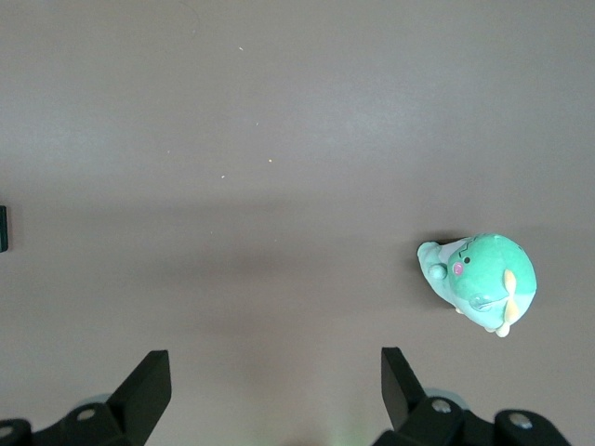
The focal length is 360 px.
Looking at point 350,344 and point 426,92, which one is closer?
point 426,92

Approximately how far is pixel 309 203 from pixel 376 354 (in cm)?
30.2

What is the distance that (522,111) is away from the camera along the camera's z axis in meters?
0.561

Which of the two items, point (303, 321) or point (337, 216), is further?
point (303, 321)

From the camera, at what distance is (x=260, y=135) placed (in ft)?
1.919

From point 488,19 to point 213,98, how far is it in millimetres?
438

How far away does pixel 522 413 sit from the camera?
0.098 meters

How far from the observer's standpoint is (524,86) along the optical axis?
1.818 ft

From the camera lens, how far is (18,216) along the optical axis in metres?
0.627

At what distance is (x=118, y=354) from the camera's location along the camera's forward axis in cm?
67.1

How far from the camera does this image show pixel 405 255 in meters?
0.614

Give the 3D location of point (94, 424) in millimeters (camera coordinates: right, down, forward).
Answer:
(-57, 56, 99)

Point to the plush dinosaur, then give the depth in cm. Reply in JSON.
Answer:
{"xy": [481, 281], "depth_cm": 44.5}

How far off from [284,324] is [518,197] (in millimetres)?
452

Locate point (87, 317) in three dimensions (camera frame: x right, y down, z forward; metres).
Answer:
(-0.391, 0.172, 0.659)

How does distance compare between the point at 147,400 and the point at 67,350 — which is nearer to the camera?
the point at 147,400

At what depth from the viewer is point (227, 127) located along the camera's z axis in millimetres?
584

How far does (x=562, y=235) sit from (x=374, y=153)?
346 mm
